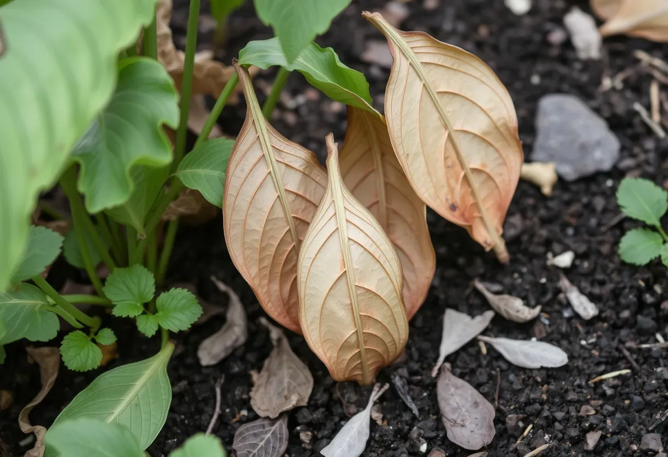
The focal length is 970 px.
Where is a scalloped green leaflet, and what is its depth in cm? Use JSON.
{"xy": [128, 141], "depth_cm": 31.0}
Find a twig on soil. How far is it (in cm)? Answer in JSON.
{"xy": [217, 404], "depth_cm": 39.1}
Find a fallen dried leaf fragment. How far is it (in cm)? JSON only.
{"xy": [268, 209], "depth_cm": 36.1}
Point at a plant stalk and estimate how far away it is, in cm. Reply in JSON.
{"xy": [218, 109], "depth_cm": 38.2}
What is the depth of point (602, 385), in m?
0.387
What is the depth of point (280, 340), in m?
0.403
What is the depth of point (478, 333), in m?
0.405
